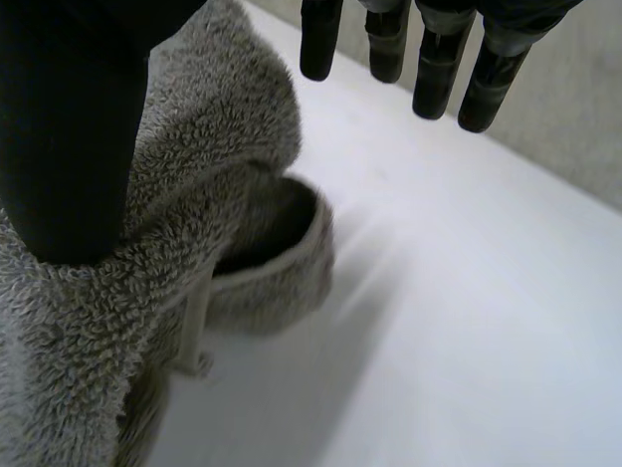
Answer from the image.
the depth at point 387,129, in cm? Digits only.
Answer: 49.3
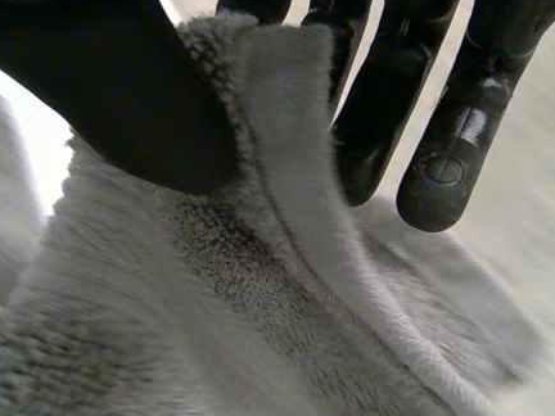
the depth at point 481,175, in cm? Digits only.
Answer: 57.4
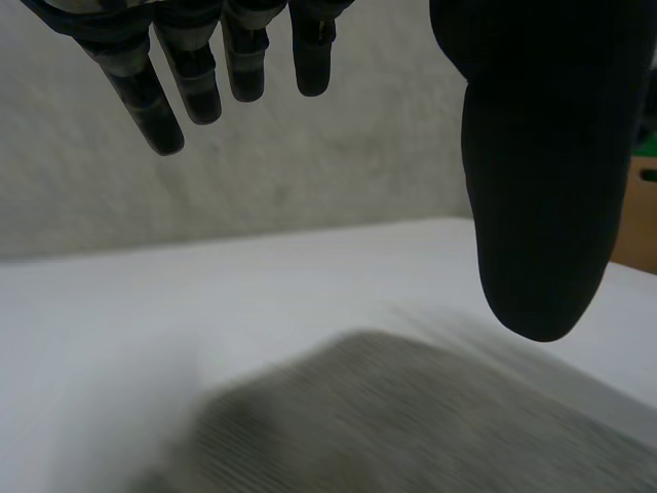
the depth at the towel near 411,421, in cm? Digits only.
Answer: 27.6
